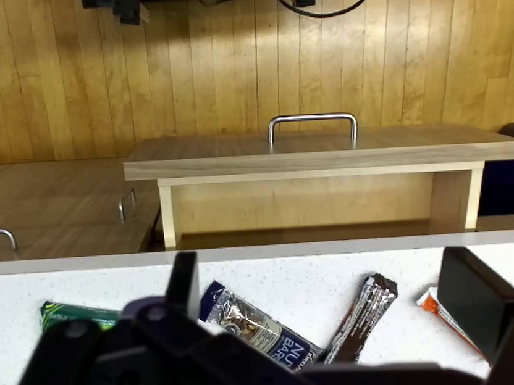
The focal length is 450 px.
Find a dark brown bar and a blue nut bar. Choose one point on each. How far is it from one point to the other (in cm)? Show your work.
Dark brown bar: at (359, 318), depth ≈ 46.1 cm
Blue nut bar: at (262, 327), depth ≈ 47.2 cm
Offset in the image plane ≈ 10.0 cm
Depth offset = 47.2 - 46.1 = 1.1 cm
Straight-line distance = √(offset in the image plane² + depth offset²) = √(10.0² + 1.1²) = 10.1 cm
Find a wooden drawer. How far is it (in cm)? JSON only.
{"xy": [324, 153], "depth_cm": 47.7}
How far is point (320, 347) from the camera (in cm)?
50.1
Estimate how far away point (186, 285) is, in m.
0.13
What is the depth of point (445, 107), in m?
1.27
